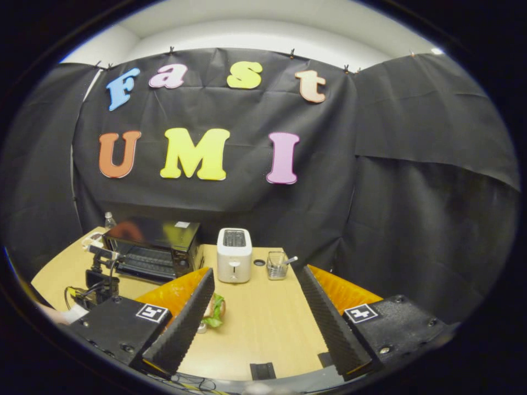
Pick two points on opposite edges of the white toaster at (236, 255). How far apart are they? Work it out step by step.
Actual span: about 10.9 cm
Edge pixels: (217, 255), (251, 255)
Span in pixels = 251 - 217 = 34 px
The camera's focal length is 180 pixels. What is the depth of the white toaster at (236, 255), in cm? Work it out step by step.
Depth = focal length * actual span / span in pixels = 180 * 10.9 / 34 = 57.7 cm
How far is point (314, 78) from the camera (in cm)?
76.1
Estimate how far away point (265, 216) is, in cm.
90.2
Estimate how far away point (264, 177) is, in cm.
85.9
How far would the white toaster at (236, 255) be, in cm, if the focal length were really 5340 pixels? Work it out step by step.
Depth = focal length * actual span / span in pixels = 5340 * 10.9 / 34 = 1711.9 cm
